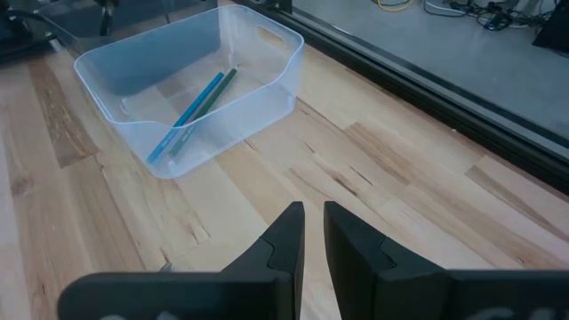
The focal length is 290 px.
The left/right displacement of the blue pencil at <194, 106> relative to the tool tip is 4.6 inches to the left.
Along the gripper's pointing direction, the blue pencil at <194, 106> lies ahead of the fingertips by 9.5 inches.
